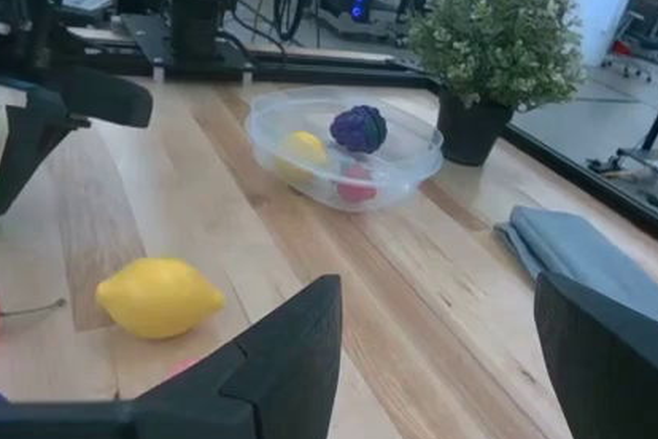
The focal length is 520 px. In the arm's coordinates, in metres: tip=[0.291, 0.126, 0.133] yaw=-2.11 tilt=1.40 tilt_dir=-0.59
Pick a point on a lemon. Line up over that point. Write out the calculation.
Lemon: pixel (158, 296)
Spot straight below the gripper: below the picture
Error right in the picture ≈ -0.098 m
Error up in the picture ≈ 0.117 m
Picture right, in the arm's axes = (cos(yaw), sin(yaw)) = (cos(-2.11), sin(-2.11)) = (-0.513, -0.858)
Picture up, in the arm's axes = (-sin(yaw), cos(yaw)) = (0.858, -0.513)
Move = error right · picture right + error up · picture up = -0.098 · (-0.513, -0.858) + 0.117 · (0.858, -0.513) = (0.151, 0.024) m
Target = tip + move = (0.291, 0.126) + (0.151, 0.024) = (0.442, 0.150) m
Length of the move = √(0.151² + 0.024²) = 0.153 m
Lined up already (within 0.02 m)? 0.153 ≥ 0.02, so no
